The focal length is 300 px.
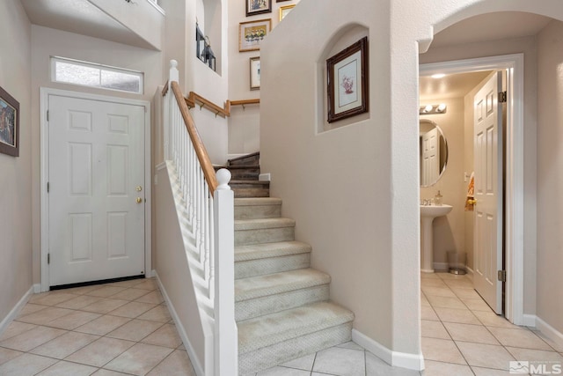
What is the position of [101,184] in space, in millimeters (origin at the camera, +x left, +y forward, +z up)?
(2072, 3479, 41)

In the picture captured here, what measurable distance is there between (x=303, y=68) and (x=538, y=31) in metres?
1.82

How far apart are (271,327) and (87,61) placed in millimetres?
3449

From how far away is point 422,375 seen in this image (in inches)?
68.2

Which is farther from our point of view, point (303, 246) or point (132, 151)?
point (132, 151)

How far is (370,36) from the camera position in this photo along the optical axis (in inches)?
78.7

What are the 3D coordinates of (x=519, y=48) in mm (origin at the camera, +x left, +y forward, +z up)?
(-1859, 2359, 1086)

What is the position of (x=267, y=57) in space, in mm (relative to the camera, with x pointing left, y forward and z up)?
(154, 3420, 1474)

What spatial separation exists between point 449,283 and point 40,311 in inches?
163

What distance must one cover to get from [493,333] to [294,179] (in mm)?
1971

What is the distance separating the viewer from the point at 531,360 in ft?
6.18

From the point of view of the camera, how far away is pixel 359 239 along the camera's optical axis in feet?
6.83

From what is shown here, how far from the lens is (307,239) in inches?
105

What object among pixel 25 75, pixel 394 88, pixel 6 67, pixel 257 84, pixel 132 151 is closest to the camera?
pixel 394 88

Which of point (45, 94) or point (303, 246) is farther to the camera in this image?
point (45, 94)

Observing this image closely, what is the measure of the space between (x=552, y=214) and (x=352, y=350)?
1724mm

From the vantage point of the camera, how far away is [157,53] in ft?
12.4

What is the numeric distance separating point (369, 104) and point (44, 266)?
11.8 feet

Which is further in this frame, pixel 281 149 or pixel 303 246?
pixel 281 149

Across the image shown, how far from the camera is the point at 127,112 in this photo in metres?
3.60

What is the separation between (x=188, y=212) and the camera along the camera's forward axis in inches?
91.0

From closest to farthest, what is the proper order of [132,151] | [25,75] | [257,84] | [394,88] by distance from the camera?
[394,88] < [25,75] < [132,151] < [257,84]

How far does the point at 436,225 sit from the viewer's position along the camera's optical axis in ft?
13.3
